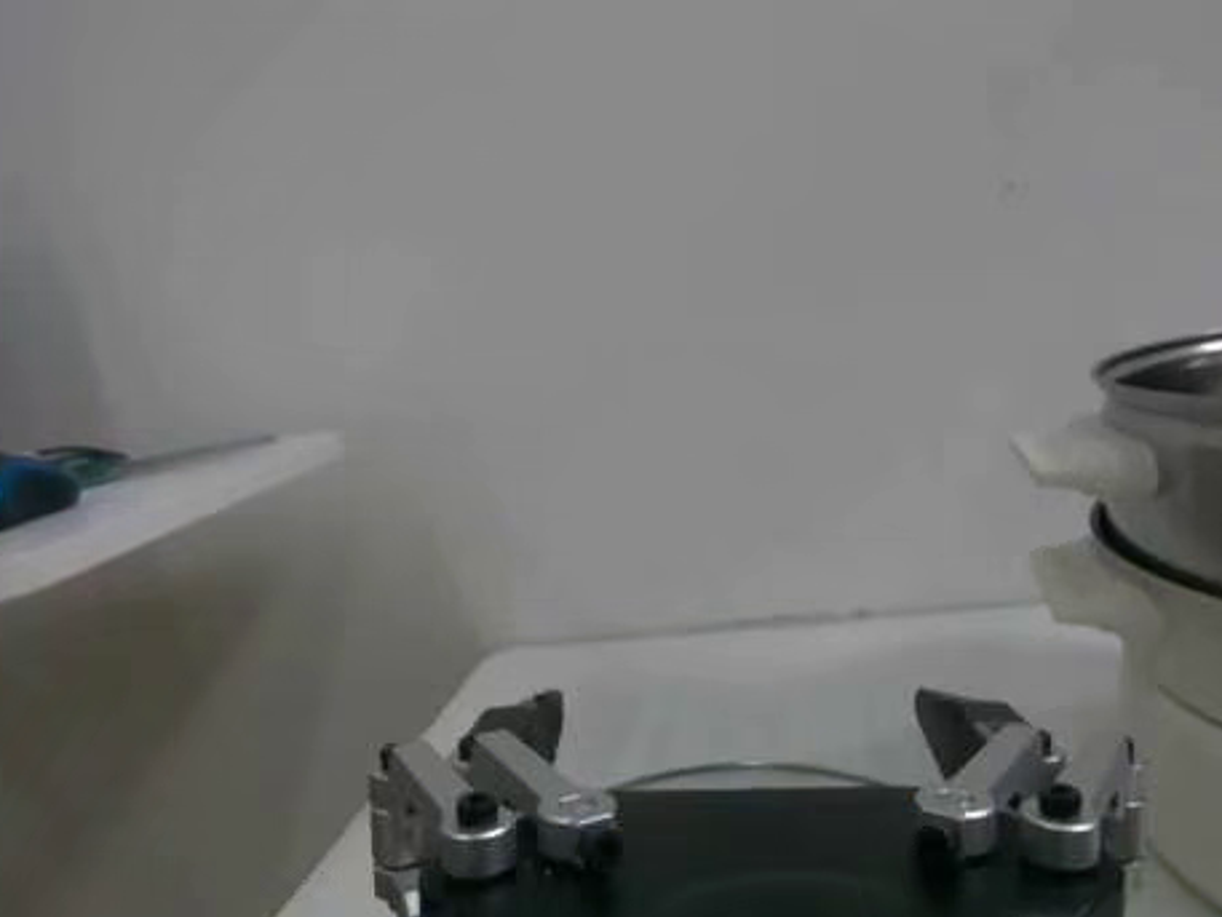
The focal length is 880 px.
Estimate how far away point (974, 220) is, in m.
0.649
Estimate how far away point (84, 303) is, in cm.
74.1
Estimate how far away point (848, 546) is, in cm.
71.8
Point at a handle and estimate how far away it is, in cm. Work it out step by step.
Pixel: (1081, 455)
Edge pixels: (1020, 457), (1153, 457)
Size in pixels = 1153 − 1020 = 133 px
Actual size ≈ 5.2 cm
Depth = focal length × actual size ÷ size in pixels = 880 × 5.2 ÷ 133 = 34.4 cm
